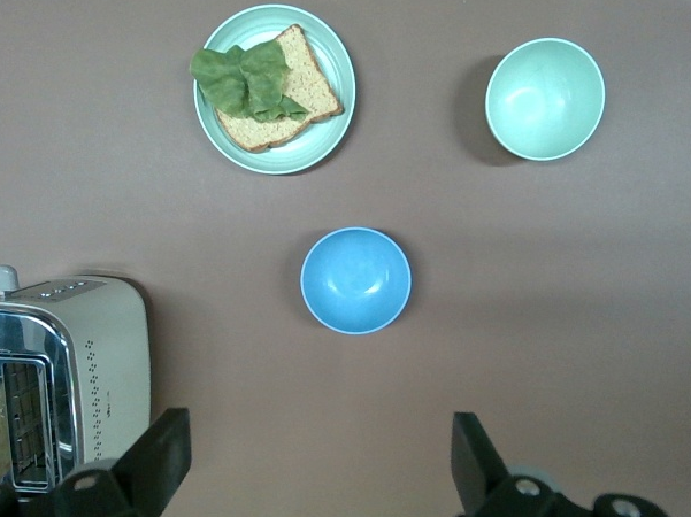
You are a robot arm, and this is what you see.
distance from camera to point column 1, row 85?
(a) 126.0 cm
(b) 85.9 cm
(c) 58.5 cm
c
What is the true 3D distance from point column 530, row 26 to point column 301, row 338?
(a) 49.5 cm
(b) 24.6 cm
a
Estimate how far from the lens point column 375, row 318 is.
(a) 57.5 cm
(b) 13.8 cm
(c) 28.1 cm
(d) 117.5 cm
a
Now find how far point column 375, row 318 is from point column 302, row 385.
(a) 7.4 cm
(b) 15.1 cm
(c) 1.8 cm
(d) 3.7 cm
b
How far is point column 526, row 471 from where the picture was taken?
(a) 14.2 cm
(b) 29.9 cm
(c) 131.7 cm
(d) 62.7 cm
d
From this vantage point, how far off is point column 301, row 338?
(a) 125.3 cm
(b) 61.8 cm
b
